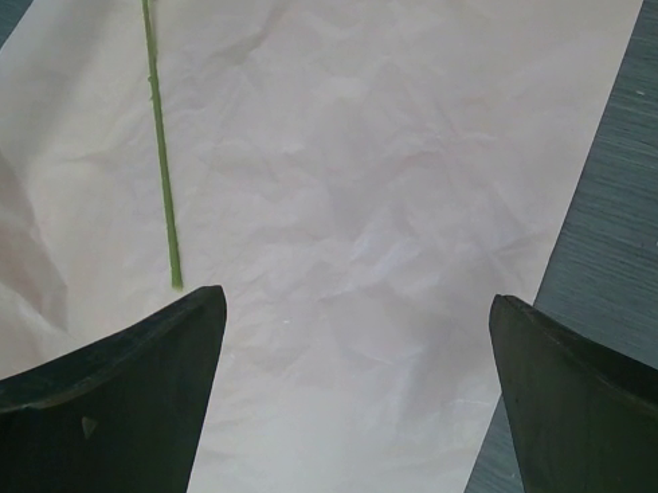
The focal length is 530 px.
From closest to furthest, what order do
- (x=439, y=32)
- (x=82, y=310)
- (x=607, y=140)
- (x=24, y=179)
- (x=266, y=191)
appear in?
1. (x=607, y=140)
2. (x=439, y=32)
3. (x=266, y=191)
4. (x=82, y=310)
5. (x=24, y=179)

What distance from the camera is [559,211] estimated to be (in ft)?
1.00

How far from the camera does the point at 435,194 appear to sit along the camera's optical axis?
34.0 cm

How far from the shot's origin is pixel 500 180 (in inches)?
12.74

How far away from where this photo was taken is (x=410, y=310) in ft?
1.10

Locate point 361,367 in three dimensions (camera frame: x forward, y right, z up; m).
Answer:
(0.343, 0.022, -0.079)

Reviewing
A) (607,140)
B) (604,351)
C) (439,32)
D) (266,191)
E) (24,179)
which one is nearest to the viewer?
(604,351)

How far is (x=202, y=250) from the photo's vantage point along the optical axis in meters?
0.41

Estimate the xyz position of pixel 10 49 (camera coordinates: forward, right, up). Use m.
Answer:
(0.541, -0.318, 0.197)

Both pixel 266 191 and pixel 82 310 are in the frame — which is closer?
pixel 266 191

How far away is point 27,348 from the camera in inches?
17.63

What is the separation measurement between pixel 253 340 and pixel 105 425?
0.30m

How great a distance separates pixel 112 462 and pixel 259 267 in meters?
0.30

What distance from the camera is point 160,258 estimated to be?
1.391 feet

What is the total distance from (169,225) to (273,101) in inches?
5.01

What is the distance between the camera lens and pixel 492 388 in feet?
1.01

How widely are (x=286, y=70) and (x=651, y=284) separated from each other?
0.951 ft

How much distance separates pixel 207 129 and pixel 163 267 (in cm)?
11.5

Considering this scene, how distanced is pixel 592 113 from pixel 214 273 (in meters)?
0.28

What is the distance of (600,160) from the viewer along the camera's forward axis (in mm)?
301

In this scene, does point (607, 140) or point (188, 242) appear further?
point (188, 242)

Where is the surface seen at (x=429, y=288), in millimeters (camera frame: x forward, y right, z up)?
(332, 64, -27)
